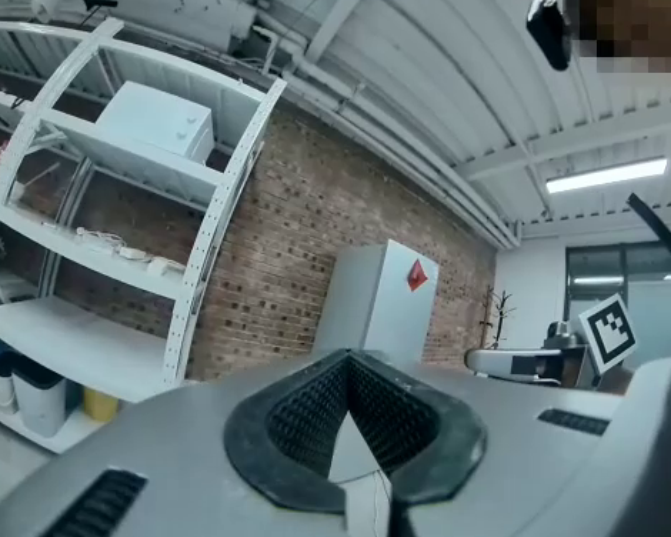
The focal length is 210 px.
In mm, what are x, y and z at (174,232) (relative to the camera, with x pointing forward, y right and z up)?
(1142, -988, 205)

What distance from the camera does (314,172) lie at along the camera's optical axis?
1583 mm

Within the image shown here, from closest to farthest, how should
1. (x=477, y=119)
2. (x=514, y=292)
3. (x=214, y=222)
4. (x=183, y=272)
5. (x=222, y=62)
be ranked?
(x=214, y=222)
(x=183, y=272)
(x=222, y=62)
(x=477, y=119)
(x=514, y=292)

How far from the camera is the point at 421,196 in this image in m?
2.20

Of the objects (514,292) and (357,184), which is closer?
(357,184)

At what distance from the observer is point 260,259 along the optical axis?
141.5cm

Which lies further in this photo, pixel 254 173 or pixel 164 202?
pixel 254 173

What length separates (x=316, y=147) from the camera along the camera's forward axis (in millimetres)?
1581

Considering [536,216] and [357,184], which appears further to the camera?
[536,216]

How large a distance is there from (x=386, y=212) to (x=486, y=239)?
2.24 metres

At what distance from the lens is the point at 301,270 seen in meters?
1.56

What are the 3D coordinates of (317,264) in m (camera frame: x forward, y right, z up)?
(1.619, -0.135, 0.026)

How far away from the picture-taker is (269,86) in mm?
1331

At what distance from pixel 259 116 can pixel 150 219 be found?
3.083ft

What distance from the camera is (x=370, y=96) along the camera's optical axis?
5.171ft

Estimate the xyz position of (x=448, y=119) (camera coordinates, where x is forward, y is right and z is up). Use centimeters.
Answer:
(156.5, 104.9, 136.3)

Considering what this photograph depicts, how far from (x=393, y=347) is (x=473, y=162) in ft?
7.05

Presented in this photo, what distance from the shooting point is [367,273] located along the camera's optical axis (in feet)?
4.04

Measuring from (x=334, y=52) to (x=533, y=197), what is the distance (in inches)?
115.40

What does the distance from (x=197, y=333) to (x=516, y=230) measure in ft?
13.97

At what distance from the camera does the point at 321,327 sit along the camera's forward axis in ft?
4.88

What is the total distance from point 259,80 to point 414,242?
6.738 feet

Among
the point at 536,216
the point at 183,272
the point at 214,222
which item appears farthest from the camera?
the point at 536,216
